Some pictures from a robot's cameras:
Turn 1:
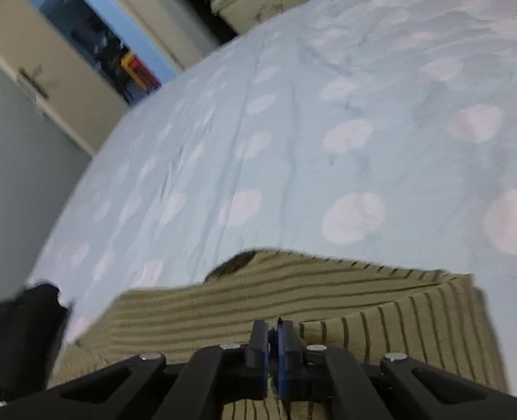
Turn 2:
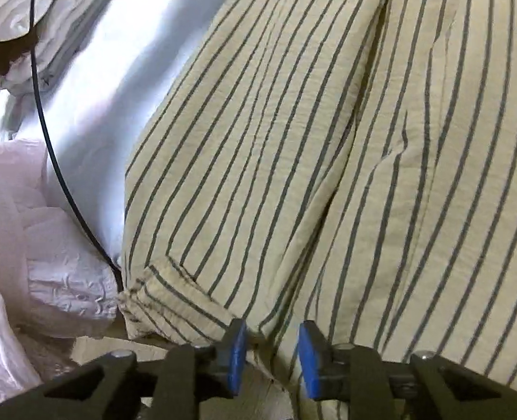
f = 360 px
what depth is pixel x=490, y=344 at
11.6 cm
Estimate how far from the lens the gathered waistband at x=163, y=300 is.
19.6 cm
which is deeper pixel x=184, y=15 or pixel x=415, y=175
Pixel x=184, y=15
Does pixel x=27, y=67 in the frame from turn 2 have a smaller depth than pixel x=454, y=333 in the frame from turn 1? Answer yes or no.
No
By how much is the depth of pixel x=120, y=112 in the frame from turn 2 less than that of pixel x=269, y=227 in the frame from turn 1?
14.1 cm
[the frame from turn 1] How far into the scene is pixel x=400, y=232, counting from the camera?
32.7 cm
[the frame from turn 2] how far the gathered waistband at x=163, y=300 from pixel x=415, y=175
14.4 cm
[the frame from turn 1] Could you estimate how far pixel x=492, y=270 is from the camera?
24.6 cm
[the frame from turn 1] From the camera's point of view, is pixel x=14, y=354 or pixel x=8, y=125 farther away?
Pixel x=8, y=125
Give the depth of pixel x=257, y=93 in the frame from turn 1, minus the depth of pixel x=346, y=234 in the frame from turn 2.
61.8 cm
